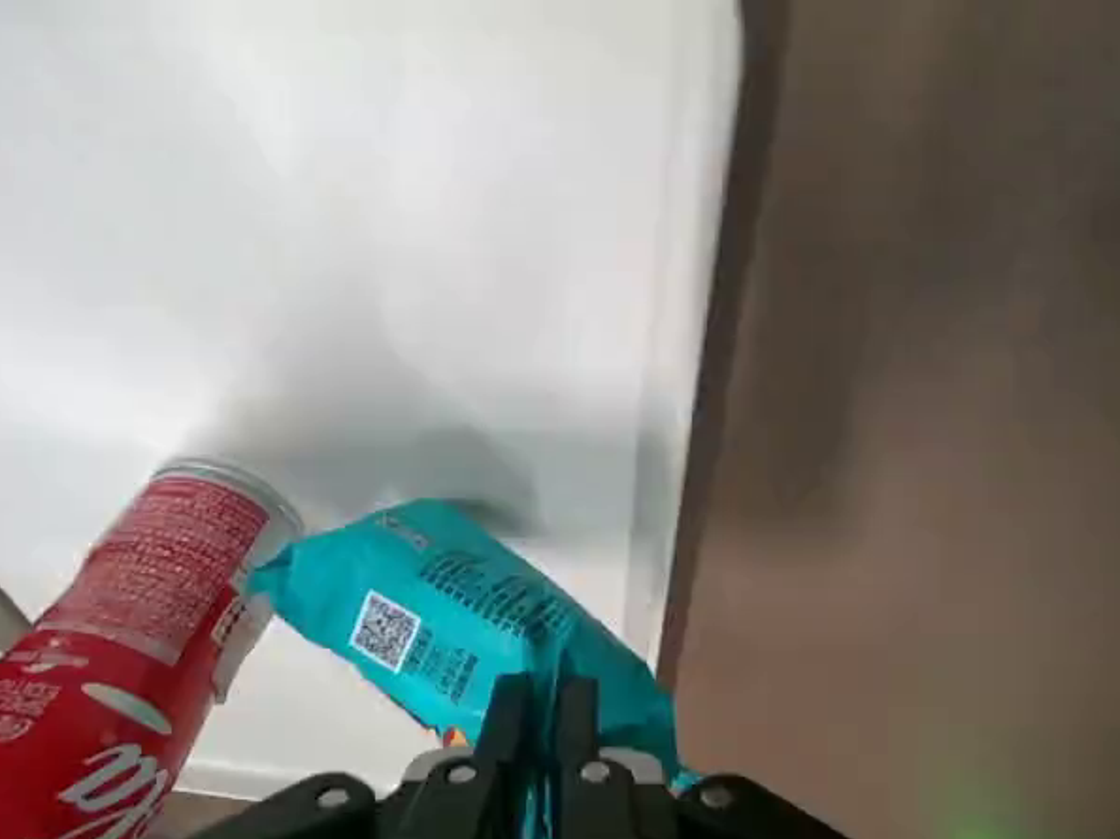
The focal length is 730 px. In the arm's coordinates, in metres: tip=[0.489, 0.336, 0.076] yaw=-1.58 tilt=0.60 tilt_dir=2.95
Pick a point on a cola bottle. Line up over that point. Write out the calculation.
Cola bottle: at (114, 643)
Spot straight below the gripper: (590, 475)
Offset right in the picture: about -0.111 m
Offset up in the picture: about -0.006 m
Picture right, in the arm's axes = (cos(yaw), sin(yaw)) = (cos(-1.58), sin(-1.58)) = (-0.009, -1.000)
Picture up, in the arm's axes = (-sin(yaw), cos(yaw)) = (1.000, -0.009)
Move = offset right * picture right + offset up * picture up = -0.111 * (-0.009, -1.000) + (-0.006) * (1.000, -0.009) = (-0.005, 0.111) m
New position = tip + move = (0.489, 0.336) + (-0.005, 0.111) = (0.484, 0.447) m
Distance to move = sqrt((-0.005)^2 + 0.111^2) = 0.111 m
Lined up already (within 0.02 m)? 0.111 >= 0.02, so no
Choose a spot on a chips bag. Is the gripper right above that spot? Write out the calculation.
Chips bag: at (464, 611)
Spot straight below the gripper: (590, 475)
Offset right in the picture: about -0.020 m
Offset up in the picture: about 0.014 m (measured parallel to the ground, though from here the point appears below the landing spot)
Picture right, in the arm's axes = (cos(yaw), sin(yaw)) = (cos(-1.58), sin(-1.58)) = (-0.009, -1.000)
Picture up, in the arm's axes = (-sin(yaw), cos(yaw)) = (1.000, -0.009)
Move = offset right * picture right + offset up * picture up = -0.020 * (-0.009, -1.000) + 0.014 * (1.000, -0.009) = (0.014, 0.020) m
New position = tip + move = (0.489, 0.336) + (0.014, 0.020) = (0.503, 0.356) m
Distance to move = sqrt(0.014^2 + 0.020^2) = 0.024 m
Lined up (within 0.02 m)? 0.024 >= 0.02, so no
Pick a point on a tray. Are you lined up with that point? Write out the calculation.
Tray: at (362, 206)
Spot straight below the gripper: (590, 475)
Offset right in the picture: about -0.051 m
Offset up in the picture: about 0.080 m
Picture right, in the arm's axes = (cos(yaw), sin(yaw)) = (cos(-1.58), sin(-1.58)) = (-0.009, -1.000)
Picture up, in the arm's axes = (-sin(yaw), cos(yaw)) = (1.000, -0.009)
Move = offset right * picture right + offset up * picture up = -0.051 * (-0.009, -1.000) + 0.080 * (1.000, -0.009) = (0.080, 0.050) m
New position = tip + move = (0.489, 0.336) + (0.080, 0.050) = (0.569, 0.386) m
Distance to move = sqrt(0.080^2 + 0.050^2) = 0.094 m
Lined up (within 0.02 m)? 0.094 >= 0.02, so no
